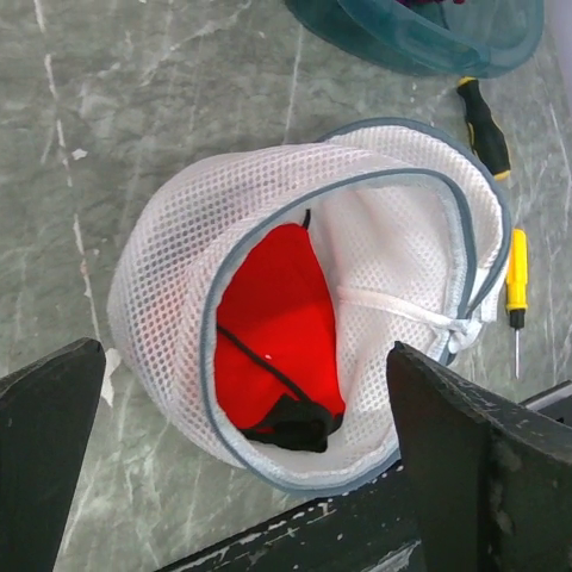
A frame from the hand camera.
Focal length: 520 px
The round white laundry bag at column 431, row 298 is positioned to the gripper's right.
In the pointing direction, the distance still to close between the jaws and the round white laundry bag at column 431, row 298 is 0.103 m.
